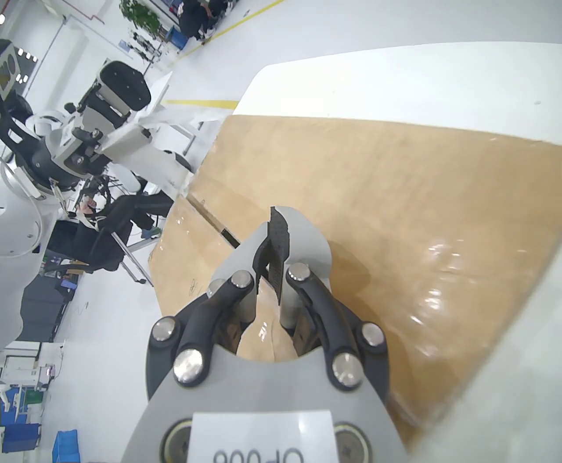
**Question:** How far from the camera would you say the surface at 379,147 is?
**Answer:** 4.4 inches

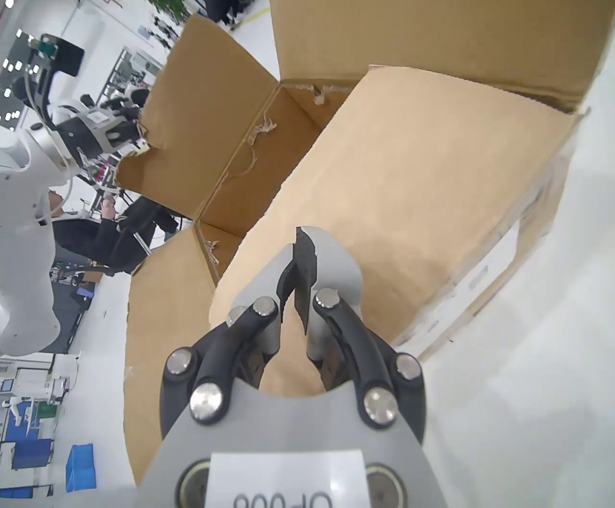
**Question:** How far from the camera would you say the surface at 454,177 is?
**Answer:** 4.2 inches

